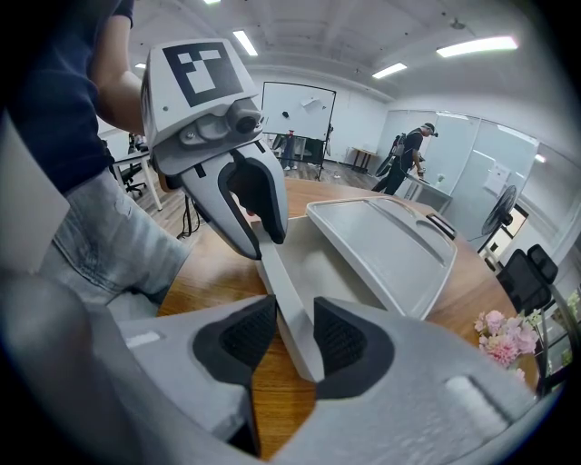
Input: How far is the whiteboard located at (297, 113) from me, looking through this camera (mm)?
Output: 1989 millimeters.
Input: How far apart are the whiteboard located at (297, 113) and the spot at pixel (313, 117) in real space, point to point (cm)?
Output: 29.7 centimeters.
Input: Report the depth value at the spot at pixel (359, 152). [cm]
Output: 418.8 centimeters.
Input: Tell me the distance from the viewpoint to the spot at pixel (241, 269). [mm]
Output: 202 millimeters.
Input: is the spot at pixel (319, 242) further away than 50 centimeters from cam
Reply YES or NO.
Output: NO.
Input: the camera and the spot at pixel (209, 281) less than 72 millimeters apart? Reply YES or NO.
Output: NO.
